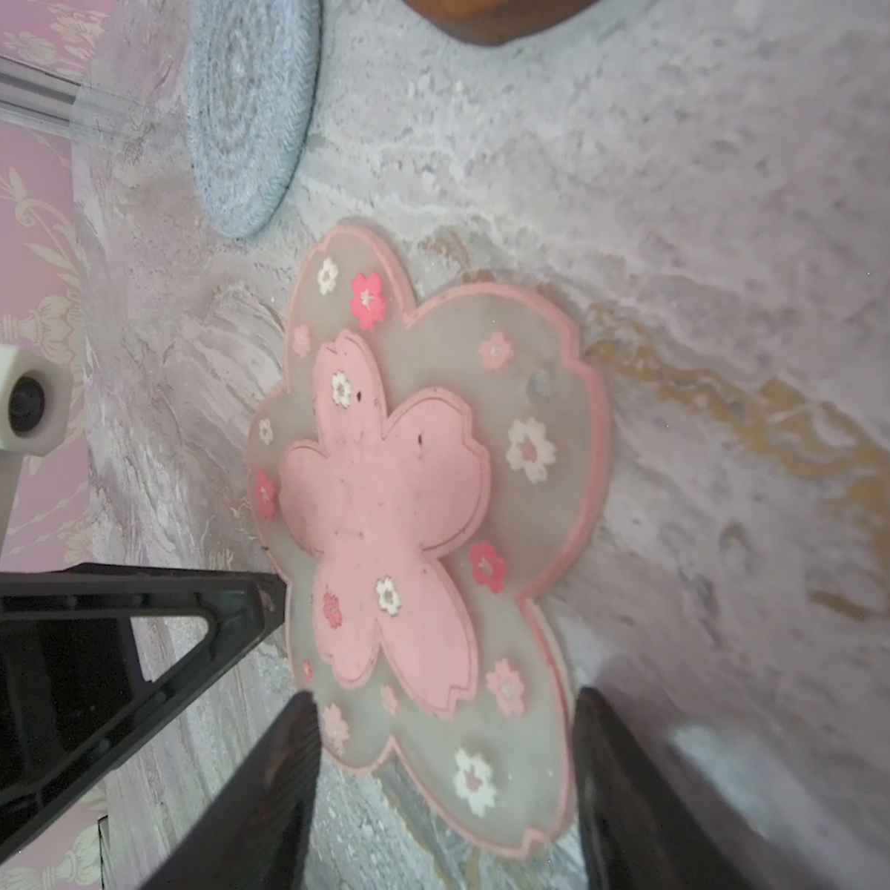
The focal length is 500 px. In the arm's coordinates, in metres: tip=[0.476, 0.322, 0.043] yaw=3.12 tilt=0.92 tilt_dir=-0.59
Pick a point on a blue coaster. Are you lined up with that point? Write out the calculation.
Blue coaster: pixel (251, 38)
Where the gripper would land, going straight down: (510, 678)
Error right in the picture ≈ -0.101 m
Error up in the picture ≈ 0.173 m
Picture right, in the arm's axes = (cos(yaw), sin(yaw)) = (cos(3.12), sin(3.12)) = (-1.000, 0.022)
Picture up, in the arm's axes = (-sin(yaw), cos(yaw)) = (-0.022, -1.000)
Move = error right × picture right + error up × picture up = -0.101 × (-1.000, 0.022) + 0.173 × (-0.022, -1.000) = (0.097, -0.175) m
Goal = tip + move = (0.476, 0.322) + (0.097, -0.175) = (0.573, 0.147) m
Length of the move = √(0.097² + (-0.175)²) = 0.200 m
Lined up (within 0.02 m)? 0.200 ≥ 0.02, so no
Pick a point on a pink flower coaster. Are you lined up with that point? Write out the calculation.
Pink flower coaster: pixel (429, 449)
Where the gripper would land, going straight down: (510, 678)
Error right in the picture ≈ -0.023 m
Error up in the picture ≈ 0.046 m
Picture right, in the arm's axes = (cos(yaw), sin(yaw)) = (cos(3.12), sin(3.12)) = (-1.000, 0.022)
Picture up, in the arm's axes = (-sin(yaw), cos(yaw)) = (-0.022, -1.000)
Move = error right × picture right + error up × picture up = -0.023 × (-1.000, 0.022) + 0.046 × (-0.022, -1.000) = (0.022, -0.047) m
Goal = tip + move = (0.476, 0.322) + (0.022, -0.047) = (0.498, 0.275) m
Length of the move = √(0.022² + (-0.047)²) = 0.052 m
Lined up (within 0.02 m)? 0.052 ≥ 0.02, so no
